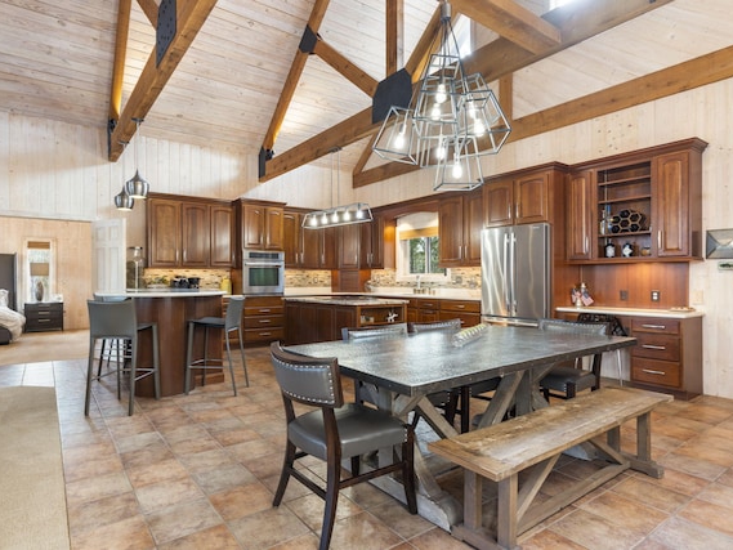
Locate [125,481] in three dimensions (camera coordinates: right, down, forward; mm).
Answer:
(-1410, 1205, 2578)

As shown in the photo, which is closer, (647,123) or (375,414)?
(375,414)

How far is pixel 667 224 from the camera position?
4.52m

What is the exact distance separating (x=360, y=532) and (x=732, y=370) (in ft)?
13.9

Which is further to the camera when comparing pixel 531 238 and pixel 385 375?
pixel 531 238

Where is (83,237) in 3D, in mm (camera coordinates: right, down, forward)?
(-6928, -913, 10749)

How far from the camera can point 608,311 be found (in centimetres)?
475

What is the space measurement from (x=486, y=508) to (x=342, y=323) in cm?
380

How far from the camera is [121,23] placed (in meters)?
5.40

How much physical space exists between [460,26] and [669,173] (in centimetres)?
382

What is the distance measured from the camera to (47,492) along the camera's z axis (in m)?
2.42

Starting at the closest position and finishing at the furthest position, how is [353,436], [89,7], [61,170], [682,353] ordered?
1. [353,436]
2. [682,353]
3. [89,7]
4. [61,170]

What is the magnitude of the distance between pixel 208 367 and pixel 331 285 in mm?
4596

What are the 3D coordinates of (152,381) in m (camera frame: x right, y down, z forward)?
(-2.11, 1.05, 4.35)

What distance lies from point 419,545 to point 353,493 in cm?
55

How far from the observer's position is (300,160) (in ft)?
21.8

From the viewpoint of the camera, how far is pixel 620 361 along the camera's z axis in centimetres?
488

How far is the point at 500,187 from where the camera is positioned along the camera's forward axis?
5.89 meters

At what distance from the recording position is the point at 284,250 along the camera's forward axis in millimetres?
7972

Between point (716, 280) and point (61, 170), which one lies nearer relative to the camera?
point (716, 280)

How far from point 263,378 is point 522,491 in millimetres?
3586

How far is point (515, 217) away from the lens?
18.6 ft

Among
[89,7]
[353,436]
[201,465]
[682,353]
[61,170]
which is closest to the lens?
[353,436]
